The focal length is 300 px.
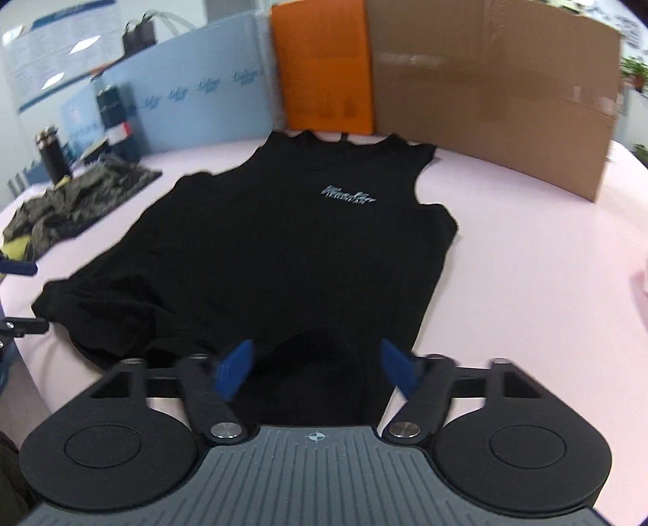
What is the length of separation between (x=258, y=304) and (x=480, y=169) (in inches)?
15.24

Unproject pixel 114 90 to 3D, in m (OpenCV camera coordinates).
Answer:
(-0.497, -0.454, 0.525)

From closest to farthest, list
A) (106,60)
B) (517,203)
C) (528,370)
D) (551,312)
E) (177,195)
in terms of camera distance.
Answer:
(528,370) → (551,312) → (517,203) → (177,195) → (106,60)

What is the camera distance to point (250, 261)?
27.7 centimetres

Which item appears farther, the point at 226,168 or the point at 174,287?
the point at 226,168

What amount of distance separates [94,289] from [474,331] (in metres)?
0.365

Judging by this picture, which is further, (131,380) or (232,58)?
(232,58)

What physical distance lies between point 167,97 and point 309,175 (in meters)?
0.473

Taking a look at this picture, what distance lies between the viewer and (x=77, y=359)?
0.659ft

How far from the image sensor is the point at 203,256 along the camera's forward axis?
11.58 inches

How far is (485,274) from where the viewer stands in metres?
0.241

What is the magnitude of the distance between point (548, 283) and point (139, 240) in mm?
458

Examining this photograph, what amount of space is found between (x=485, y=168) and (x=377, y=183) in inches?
7.87

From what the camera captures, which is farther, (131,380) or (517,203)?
(517,203)

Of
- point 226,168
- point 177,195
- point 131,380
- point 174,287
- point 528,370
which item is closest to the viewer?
point 131,380

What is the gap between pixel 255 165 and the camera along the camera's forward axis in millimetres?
462

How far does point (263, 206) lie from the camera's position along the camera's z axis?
35.5 cm

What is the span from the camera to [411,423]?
0.195ft

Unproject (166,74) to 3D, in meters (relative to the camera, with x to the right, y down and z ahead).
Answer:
(-0.345, -0.462, 0.530)

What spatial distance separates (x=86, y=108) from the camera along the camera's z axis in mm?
678

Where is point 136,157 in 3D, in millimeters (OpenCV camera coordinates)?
(-475, -306, 662)

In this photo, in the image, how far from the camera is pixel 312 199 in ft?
1.160

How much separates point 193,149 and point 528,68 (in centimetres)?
69.3
